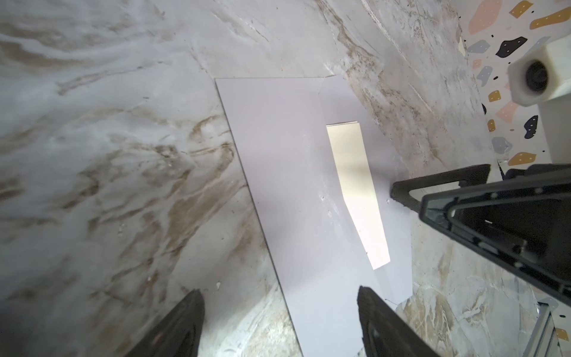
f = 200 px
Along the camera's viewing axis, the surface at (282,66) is 17.3 centimeters out.
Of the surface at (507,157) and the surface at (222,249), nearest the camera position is the surface at (222,249).
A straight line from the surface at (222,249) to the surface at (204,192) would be 3.5 centimeters long.
